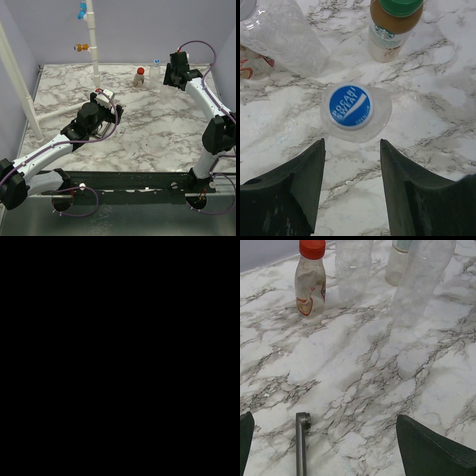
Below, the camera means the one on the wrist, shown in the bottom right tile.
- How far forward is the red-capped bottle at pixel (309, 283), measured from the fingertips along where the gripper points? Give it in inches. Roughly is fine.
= 13
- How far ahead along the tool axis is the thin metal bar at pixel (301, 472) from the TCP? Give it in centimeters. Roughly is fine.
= 4
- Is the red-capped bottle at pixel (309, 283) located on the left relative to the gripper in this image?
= Yes.
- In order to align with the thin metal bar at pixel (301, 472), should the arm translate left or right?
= left
